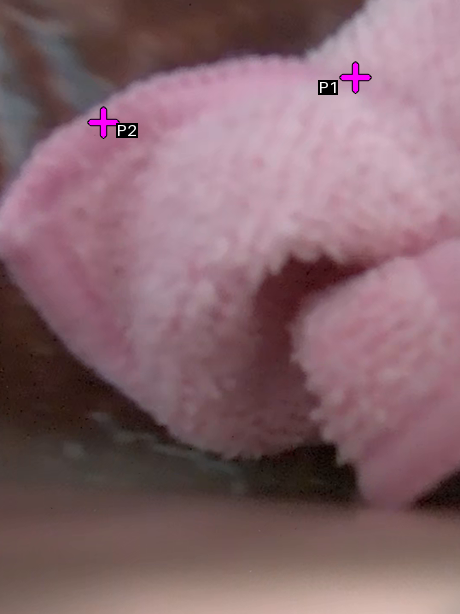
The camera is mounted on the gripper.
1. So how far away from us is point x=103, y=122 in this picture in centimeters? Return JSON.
{"answer_cm": 6.6}
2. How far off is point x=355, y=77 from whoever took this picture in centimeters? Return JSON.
{"answer_cm": 6.4}
